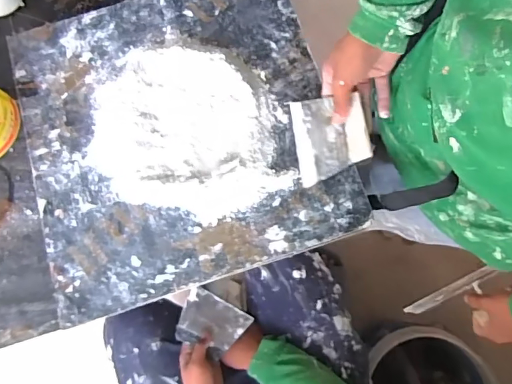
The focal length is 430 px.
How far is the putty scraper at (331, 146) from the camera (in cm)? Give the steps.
Endpoints: (297, 101), (310, 187)
Actual span ≈ 10.9 cm
Apparent span = √((310 - 297)² + (187 - 101)²) = 87 px
Depth = focal length × actual span / apparent span = 430 × 10.9 / 87 = 53.9 cm
